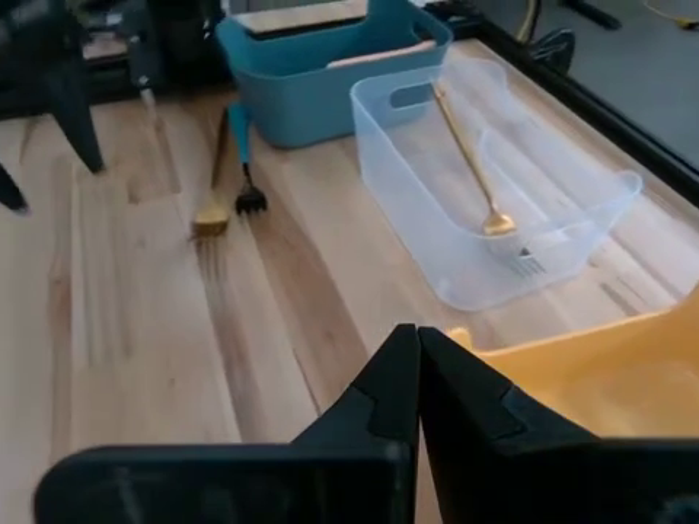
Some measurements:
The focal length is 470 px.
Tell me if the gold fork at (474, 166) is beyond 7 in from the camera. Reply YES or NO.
YES

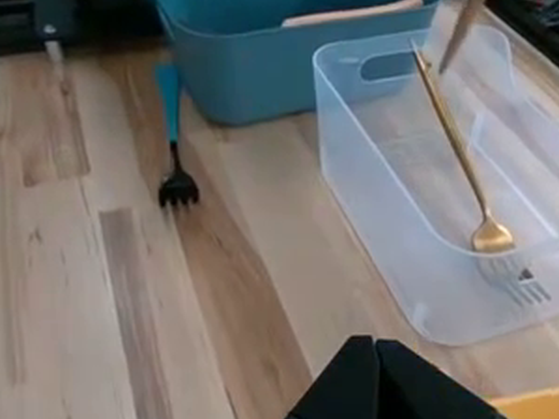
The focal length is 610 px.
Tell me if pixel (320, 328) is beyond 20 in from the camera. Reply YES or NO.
NO

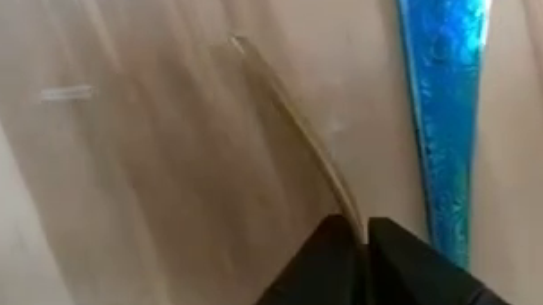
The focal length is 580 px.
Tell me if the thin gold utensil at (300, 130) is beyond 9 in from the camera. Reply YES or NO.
NO

